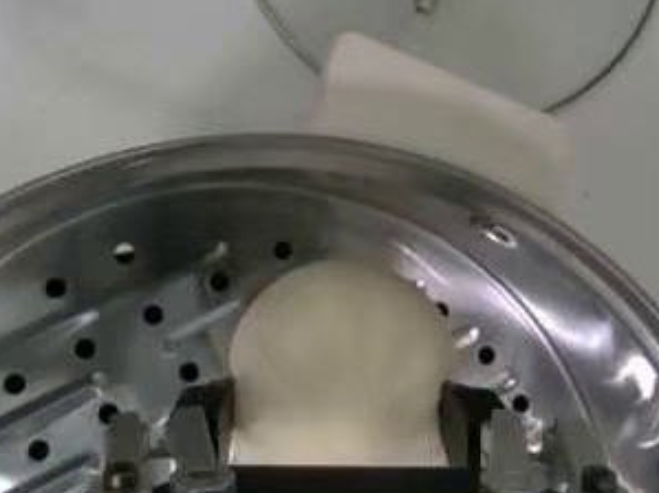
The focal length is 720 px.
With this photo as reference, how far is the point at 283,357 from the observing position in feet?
0.771

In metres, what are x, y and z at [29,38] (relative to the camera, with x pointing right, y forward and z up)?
(-0.160, 0.374, 0.111)

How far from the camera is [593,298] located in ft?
0.693

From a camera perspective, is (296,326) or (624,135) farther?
(624,135)

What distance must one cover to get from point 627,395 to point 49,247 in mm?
194

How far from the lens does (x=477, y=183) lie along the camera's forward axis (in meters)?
0.195

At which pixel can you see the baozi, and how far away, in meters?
(333,359), 0.234 meters

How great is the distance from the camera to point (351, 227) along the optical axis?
25.8 cm

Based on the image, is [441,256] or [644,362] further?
[441,256]

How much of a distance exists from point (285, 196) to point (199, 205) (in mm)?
30

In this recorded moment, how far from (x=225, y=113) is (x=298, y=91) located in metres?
0.044

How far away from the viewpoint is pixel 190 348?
24.8cm

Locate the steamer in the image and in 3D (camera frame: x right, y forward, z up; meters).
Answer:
(624, 370), at (0.092, 0.230, -0.039)

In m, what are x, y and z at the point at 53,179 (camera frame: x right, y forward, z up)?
(-0.066, 0.169, 0.016)

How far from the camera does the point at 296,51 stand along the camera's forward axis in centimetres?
40.8

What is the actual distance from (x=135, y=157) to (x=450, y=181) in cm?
8.2

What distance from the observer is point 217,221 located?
0.250m

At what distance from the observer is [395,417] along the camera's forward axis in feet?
0.766

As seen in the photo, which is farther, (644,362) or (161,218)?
(161,218)
